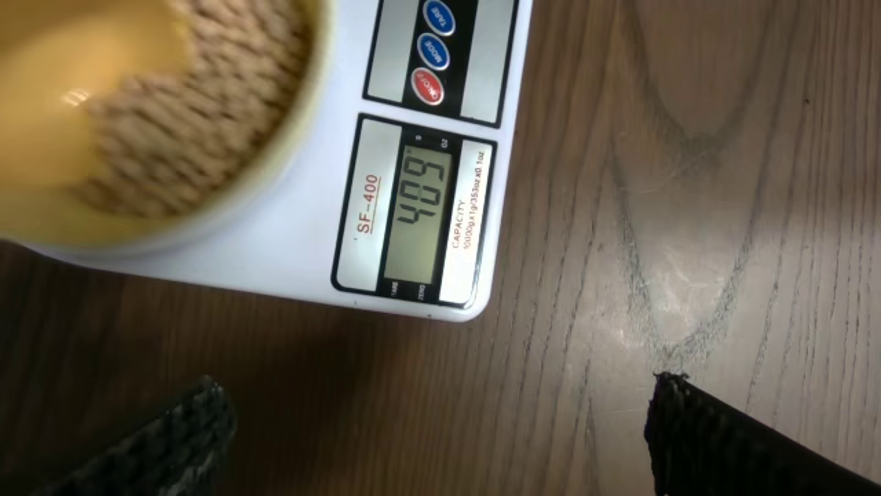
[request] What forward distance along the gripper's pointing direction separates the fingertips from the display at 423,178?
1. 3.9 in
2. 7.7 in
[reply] 1
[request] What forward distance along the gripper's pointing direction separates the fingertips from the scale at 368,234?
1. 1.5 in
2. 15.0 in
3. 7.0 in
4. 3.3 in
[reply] 4
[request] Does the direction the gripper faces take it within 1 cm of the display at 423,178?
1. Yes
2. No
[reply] 2
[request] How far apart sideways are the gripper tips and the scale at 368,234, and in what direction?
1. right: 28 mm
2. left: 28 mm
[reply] 2
